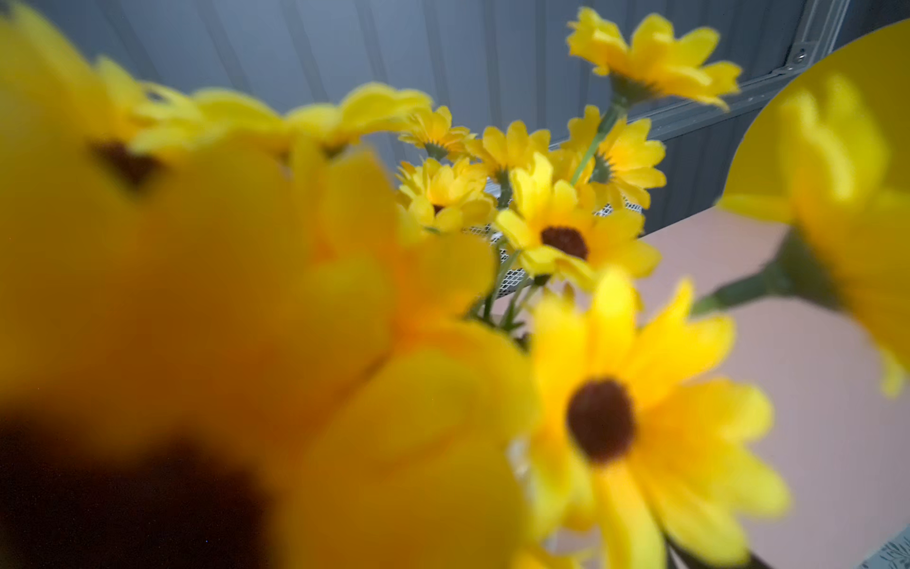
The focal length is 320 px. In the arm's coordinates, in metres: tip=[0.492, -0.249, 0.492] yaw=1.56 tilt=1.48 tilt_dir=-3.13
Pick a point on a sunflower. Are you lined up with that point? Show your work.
Sunflower: at (640, 461)
Spot straight below the gripper: (455, 464)
Error right in the image ≈ 0.045 m
Error up in the image ≈ -0.012 m
Image right, in the arm's axes = (cos(yaw), sin(yaw)) = (cos(1.56), sin(1.56)) = (0.011, 1.000)
Image up, in the arm's axes = (-sin(yaw), cos(yaw)) = (-1.000, 0.011)
Move = error right × image right + error up × image up = 0.045 × (0.011, 1.000) + (-0.012) × (-1.000, 0.011) = (0.012, 0.045) m
New position = tip + move = (0.492, -0.249) + (0.012, 0.045) = (0.504, -0.204) m
Distance to move = √(0.012² + 0.045²) = 0.047 m
Lined up (within 0.02 m)? 0.047 ≥ 0.02, so no
